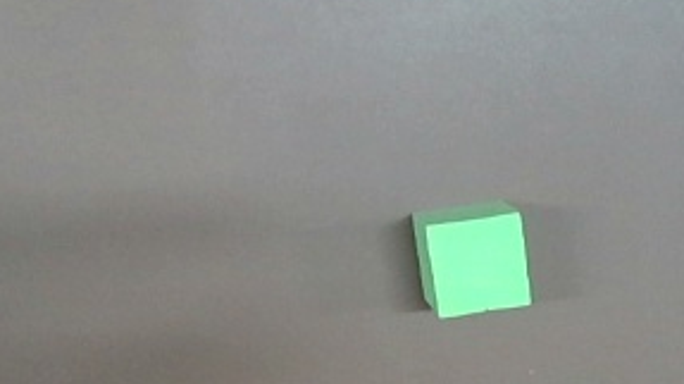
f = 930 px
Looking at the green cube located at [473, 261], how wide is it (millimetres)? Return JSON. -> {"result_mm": 64}
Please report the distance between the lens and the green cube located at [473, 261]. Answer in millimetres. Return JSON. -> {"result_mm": 567}
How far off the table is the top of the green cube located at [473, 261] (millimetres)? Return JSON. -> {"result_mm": 58}
